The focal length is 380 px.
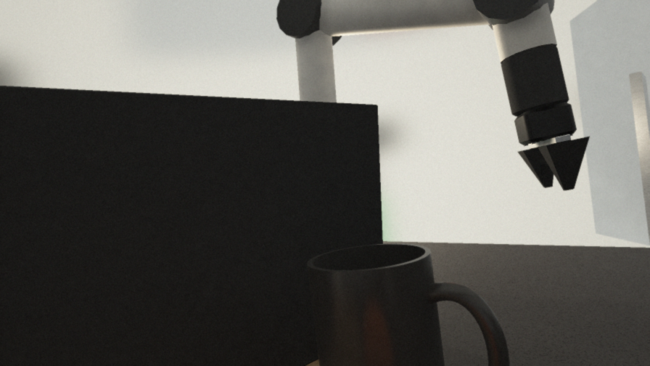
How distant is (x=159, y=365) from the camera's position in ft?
0.828

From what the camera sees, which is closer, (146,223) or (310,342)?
(146,223)

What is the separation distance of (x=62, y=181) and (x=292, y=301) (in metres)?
0.187

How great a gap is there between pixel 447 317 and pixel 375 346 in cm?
23.8

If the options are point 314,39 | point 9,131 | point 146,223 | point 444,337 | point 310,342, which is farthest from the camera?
point 314,39

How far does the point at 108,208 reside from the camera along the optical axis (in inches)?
9.05

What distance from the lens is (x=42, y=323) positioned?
0.693ft

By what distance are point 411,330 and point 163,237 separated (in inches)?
6.49

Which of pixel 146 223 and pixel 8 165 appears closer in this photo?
pixel 8 165

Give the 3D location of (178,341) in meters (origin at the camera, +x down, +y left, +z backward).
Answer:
(0.107, 0.100, -0.259)

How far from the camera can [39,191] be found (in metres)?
0.208

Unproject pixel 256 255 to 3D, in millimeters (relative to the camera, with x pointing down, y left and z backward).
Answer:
(56, 53, -295)

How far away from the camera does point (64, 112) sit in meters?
0.214

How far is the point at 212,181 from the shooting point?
0.271 m

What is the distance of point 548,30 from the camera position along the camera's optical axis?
1.336 ft

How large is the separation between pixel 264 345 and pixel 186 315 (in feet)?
0.237

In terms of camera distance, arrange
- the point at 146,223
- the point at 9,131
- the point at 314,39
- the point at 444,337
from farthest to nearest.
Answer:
the point at 314,39, the point at 444,337, the point at 146,223, the point at 9,131

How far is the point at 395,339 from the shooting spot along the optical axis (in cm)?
19.7

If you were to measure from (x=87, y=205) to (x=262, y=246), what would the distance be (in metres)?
0.123

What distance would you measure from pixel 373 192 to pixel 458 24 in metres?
0.252

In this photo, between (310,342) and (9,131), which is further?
(310,342)

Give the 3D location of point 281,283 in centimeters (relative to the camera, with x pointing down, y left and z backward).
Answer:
(8.2, 3.6, -31.1)

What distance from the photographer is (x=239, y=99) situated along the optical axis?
0.282 meters
